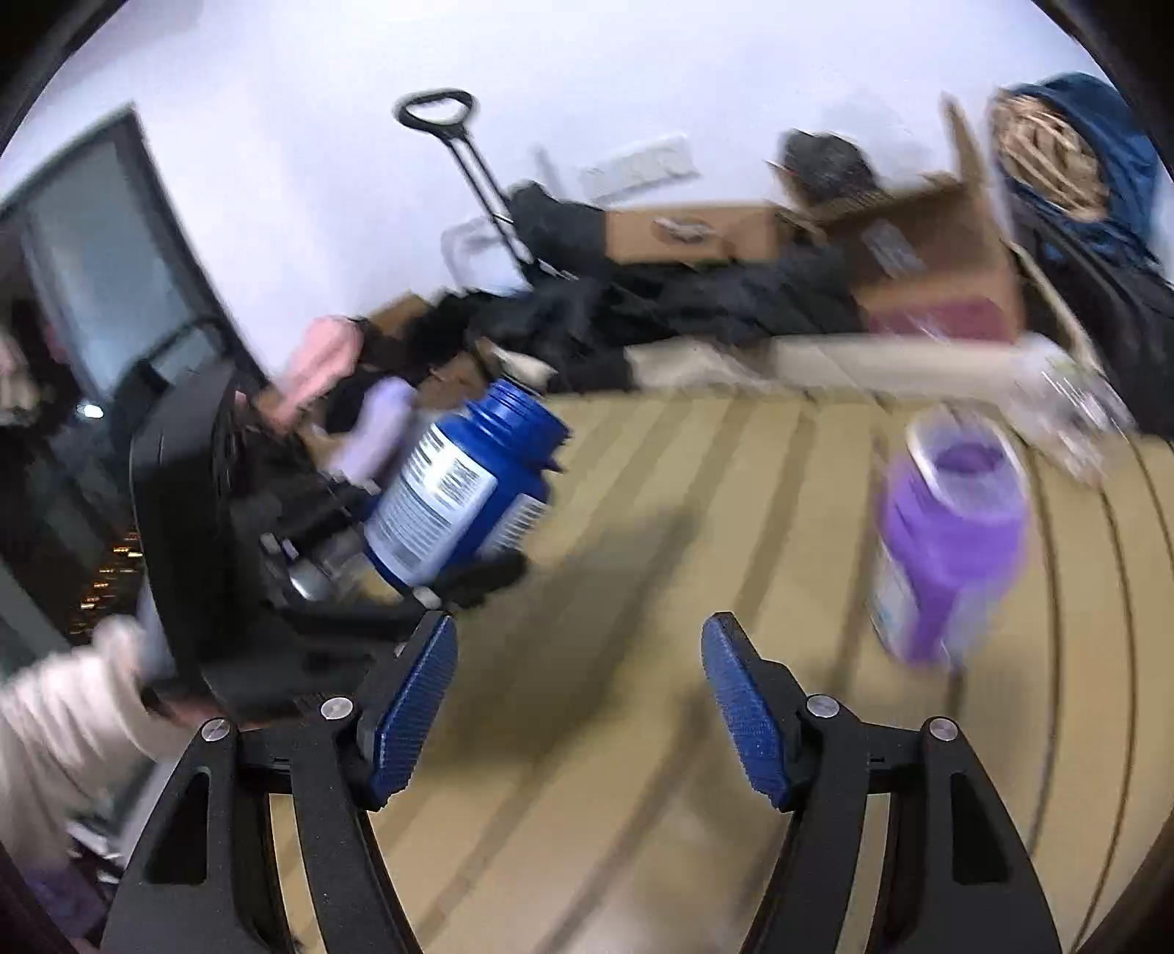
How far back from the lens is the purple jar at (955, 501), in centimeters? Number only.
Answer:
10.8
Please compute the straight-line distance between the purple jar at (955, 501) and the blue bottle at (470, 492). [centimeters] Number only.
Answer:
17.5
Tell me the actual length of the blue bottle at (470, 492). [centimeters] Number only.
Answer:
9.3
